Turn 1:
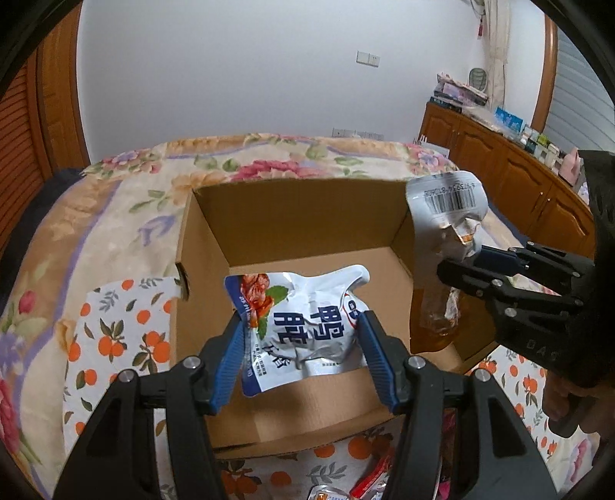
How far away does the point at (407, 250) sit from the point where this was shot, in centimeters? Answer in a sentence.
Looking through the camera, the point at (407, 250) is about 34.8 centimetres away.
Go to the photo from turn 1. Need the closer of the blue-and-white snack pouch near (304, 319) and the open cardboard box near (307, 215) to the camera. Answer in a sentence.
Depth-wise, of the blue-and-white snack pouch near (304, 319) and the open cardboard box near (307, 215), the nearer is the blue-and-white snack pouch.
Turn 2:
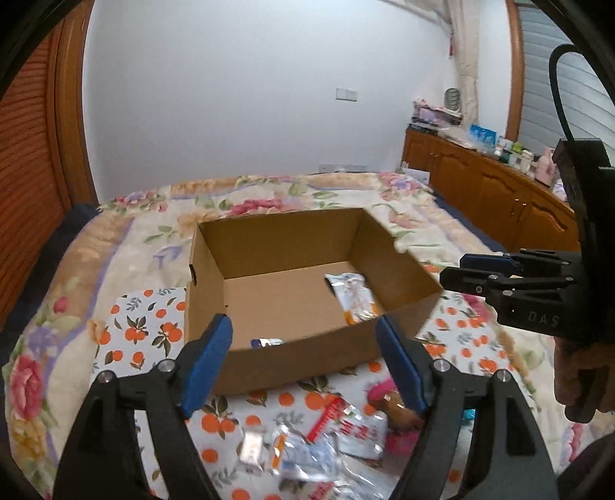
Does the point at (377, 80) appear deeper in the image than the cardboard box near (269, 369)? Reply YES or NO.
YES.
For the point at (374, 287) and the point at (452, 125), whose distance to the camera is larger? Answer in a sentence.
Between the point at (452, 125) and the point at (374, 287), the one that lies farther from the camera is the point at (452, 125).
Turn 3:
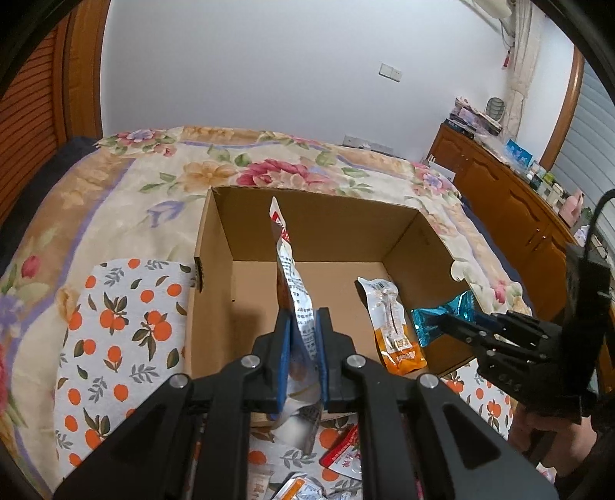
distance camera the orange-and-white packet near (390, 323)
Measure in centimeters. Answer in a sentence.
From the viewpoint of this photo, the orange-and-white packet near (390, 323) is 31.4 centimetres away.
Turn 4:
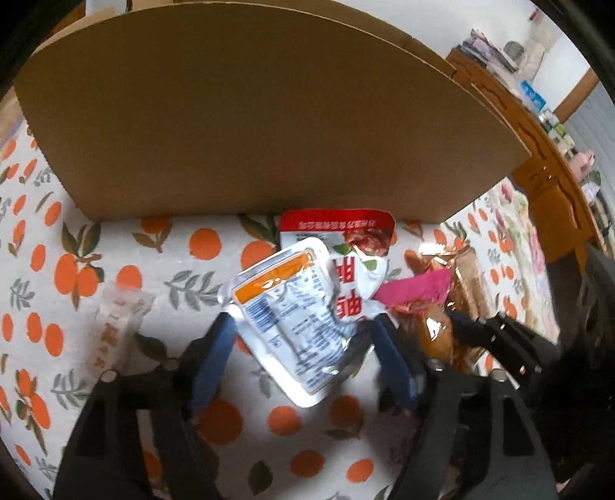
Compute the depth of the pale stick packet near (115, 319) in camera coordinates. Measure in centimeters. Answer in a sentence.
The pale stick packet near (115, 319) has a depth from the camera of 8.8 centimetres.
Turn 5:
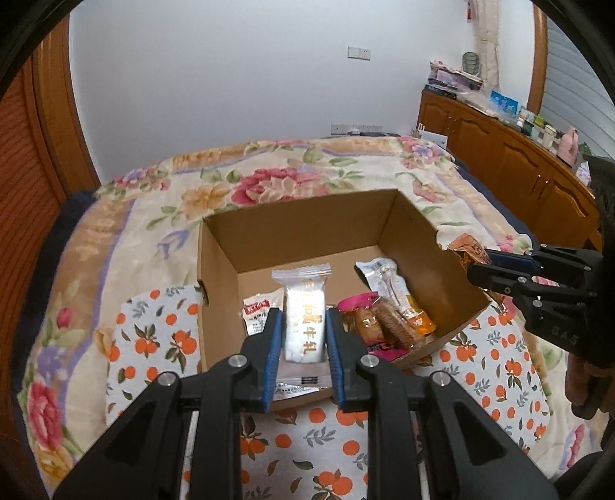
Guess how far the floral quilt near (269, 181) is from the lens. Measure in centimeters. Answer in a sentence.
Measured from the camera, the floral quilt near (269, 181) is 65.4 centimetres away.
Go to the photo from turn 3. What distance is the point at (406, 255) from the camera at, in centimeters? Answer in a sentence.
The depth of the point at (406, 255) is 36.2 centimetres.
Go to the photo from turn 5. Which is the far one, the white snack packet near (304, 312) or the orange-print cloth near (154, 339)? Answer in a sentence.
Measured from the camera, the farther of the white snack packet near (304, 312) and the orange-print cloth near (154, 339) is the orange-print cloth.
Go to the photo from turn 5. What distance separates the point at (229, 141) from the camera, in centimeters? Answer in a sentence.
The camera is separated from the point at (229, 141) by 143.7 centimetres.
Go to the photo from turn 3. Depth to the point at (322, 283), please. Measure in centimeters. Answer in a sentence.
From the lens, the point at (322, 283) is about 35.3 centimetres away.
